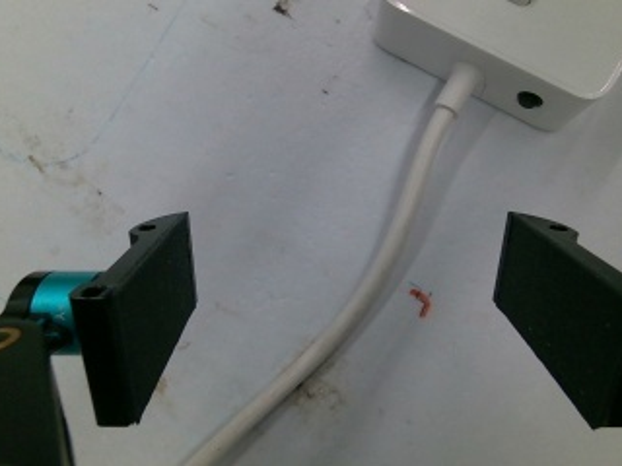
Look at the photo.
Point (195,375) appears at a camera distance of 168 mm.
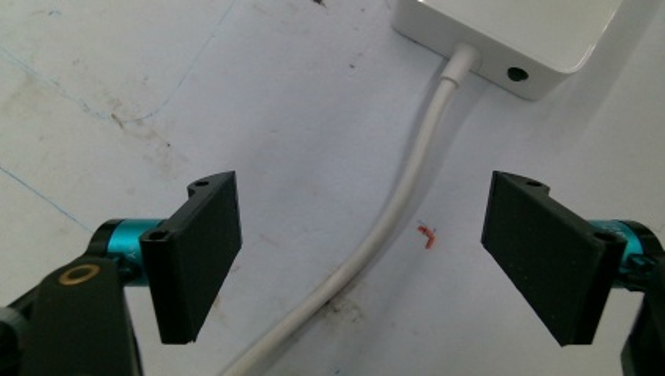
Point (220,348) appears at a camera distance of 166 mm.
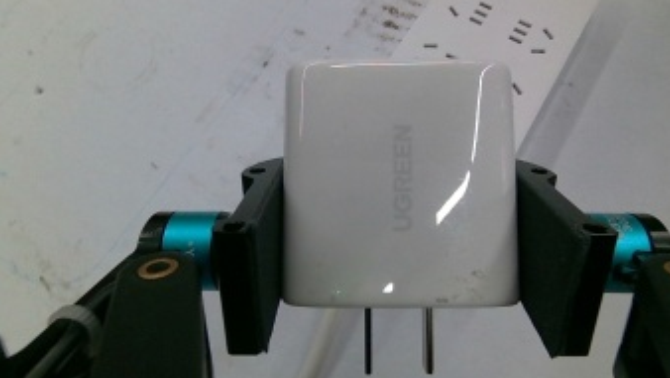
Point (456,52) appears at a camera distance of 241 mm.
